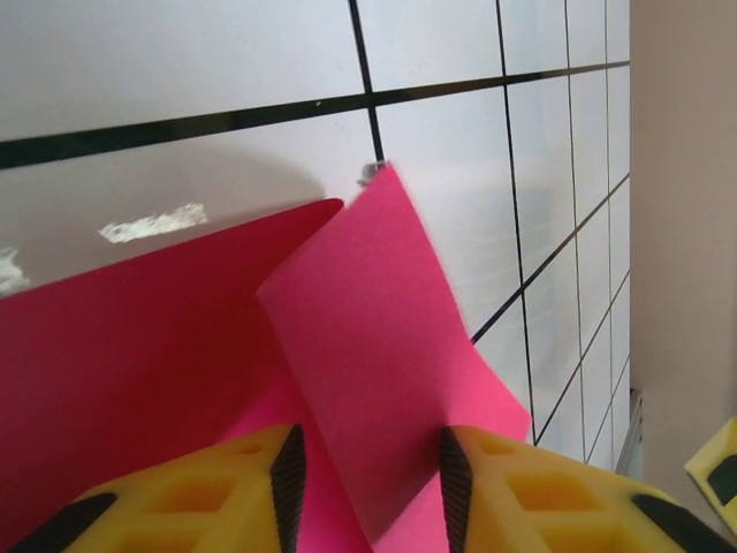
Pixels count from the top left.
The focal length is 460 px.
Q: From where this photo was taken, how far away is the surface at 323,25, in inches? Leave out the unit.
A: 4.5
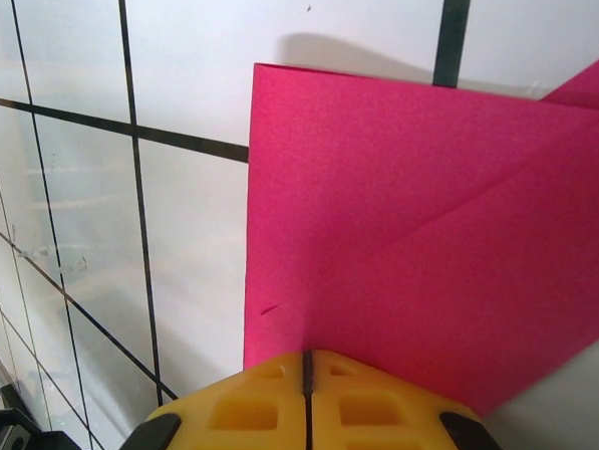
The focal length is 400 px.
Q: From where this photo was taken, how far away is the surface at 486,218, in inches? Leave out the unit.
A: 2.4
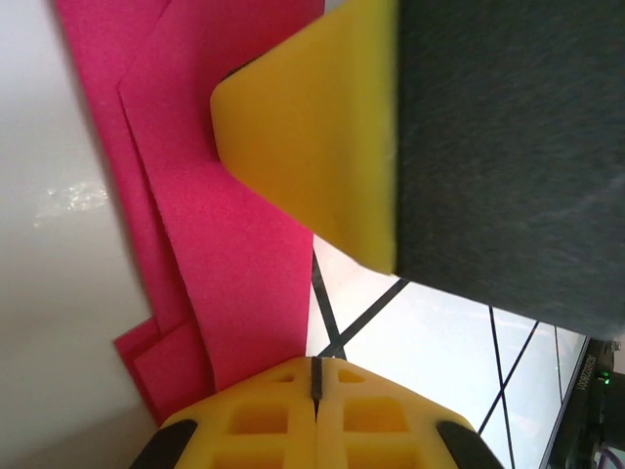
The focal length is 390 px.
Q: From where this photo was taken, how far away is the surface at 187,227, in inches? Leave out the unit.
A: 2.9
